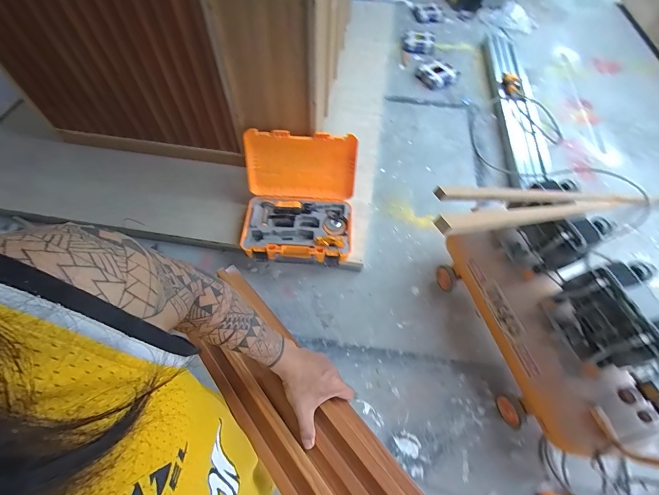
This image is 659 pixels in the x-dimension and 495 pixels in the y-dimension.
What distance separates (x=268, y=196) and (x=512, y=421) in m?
1.464

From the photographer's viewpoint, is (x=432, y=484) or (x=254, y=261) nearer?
(x=432, y=484)

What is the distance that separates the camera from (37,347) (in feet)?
0.485

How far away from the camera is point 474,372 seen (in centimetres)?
140.1

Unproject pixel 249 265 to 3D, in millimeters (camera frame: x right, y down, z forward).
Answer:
(-421, 93, 1629)

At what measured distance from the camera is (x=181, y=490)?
227 millimetres

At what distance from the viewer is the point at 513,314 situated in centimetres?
117.3

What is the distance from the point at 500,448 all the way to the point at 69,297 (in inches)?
63.07

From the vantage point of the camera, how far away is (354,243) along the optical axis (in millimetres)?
1670

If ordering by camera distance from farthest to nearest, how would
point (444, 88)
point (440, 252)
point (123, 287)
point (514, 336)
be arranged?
point (444, 88), point (440, 252), point (514, 336), point (123, 287)

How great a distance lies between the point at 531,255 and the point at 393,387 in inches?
30.66

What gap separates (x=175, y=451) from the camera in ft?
0.724

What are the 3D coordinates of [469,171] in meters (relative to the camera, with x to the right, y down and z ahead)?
(0.938, -0.510, 2.092)

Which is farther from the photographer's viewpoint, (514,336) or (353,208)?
(353,208)

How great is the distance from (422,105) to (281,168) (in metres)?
1.454

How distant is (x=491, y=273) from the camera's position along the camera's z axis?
1.248 m

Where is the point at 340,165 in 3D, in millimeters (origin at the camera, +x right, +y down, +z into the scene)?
(53, -408, 1557)

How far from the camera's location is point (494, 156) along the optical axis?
6.991 ft

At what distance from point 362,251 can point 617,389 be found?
1094mm

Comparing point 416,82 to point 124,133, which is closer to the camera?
point 124,133

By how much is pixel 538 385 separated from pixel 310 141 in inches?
51.82

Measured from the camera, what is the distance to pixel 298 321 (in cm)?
152.5

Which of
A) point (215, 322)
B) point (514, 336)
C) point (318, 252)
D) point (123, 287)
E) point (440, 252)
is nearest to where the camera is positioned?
point (123, 287)
